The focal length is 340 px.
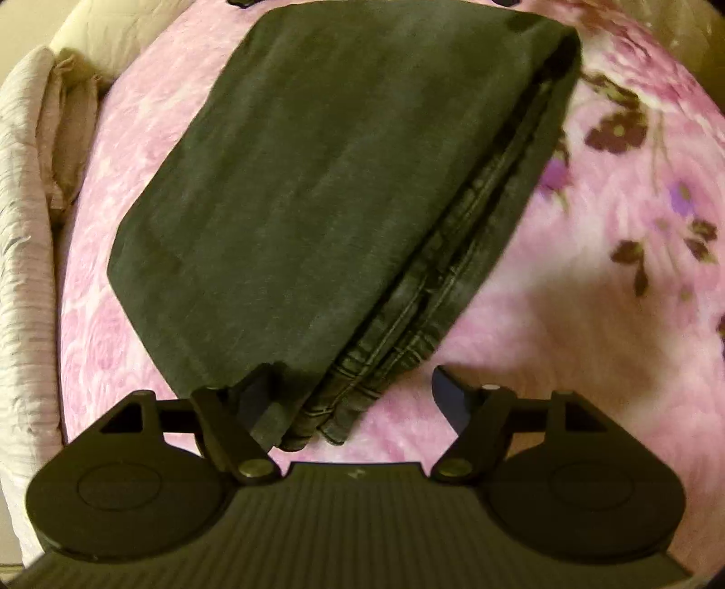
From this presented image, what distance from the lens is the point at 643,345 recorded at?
0.415 feet

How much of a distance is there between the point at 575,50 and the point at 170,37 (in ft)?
2.480

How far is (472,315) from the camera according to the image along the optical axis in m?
0.170

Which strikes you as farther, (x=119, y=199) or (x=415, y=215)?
(x=119, y=199)

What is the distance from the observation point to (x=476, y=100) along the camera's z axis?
158mm

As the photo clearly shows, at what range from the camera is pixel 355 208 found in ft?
0.591

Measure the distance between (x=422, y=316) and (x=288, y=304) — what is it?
0.074 m

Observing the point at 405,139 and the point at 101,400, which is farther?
the point at 101,400

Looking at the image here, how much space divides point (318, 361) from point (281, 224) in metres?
0.086

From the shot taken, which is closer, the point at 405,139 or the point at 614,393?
the point at 614,393

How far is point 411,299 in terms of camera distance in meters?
0.168

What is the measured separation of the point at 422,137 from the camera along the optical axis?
170mm

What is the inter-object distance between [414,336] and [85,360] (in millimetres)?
449

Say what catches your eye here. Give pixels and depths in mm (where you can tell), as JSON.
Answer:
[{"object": "folded dark jeans", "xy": [326, 190], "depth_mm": 189}, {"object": "pale rolled quilt", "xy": [23, 227]}, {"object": "pink rose-print blanket", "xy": [567, 317], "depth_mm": 149}]

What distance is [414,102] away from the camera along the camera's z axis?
17.3cm

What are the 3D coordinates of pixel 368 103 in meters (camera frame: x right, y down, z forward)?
(0.005, -0.123, 0.188)

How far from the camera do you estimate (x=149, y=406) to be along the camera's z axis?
0.078 metres

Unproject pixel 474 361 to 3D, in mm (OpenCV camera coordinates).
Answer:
(59, 33, 165)
